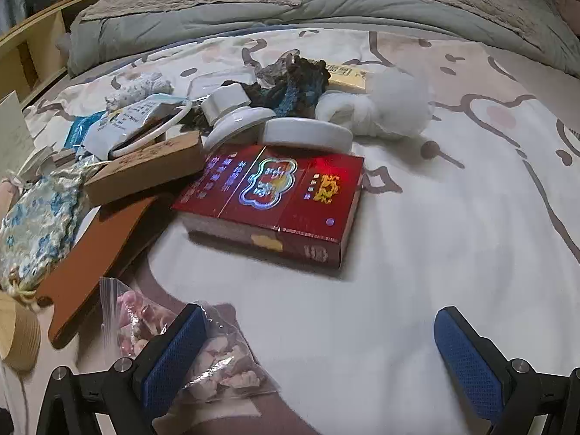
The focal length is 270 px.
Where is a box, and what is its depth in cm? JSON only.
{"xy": [290, 202], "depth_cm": 11.4}
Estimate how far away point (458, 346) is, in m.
0.082
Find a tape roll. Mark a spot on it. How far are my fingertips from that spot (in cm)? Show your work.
Where the fingertips would meet: at (324, 305), depth ≈ 12.9 cm
Tape roll: at (290, 132), depth ≈ 12.8 cm
Ahead = object depth − fingertip depth = 12.8 − 12.9 = -0.1 cm
Right of the fingertips ≈ -1.7 cm
Down from the fingertips ≈ -8.7 cm
Distance = √(ahead² + right² + down²) = √((-0.1)² + (-1.7)² + (-8.7)²) = 8.9 cm
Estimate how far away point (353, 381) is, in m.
0.089
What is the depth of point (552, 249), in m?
0.123
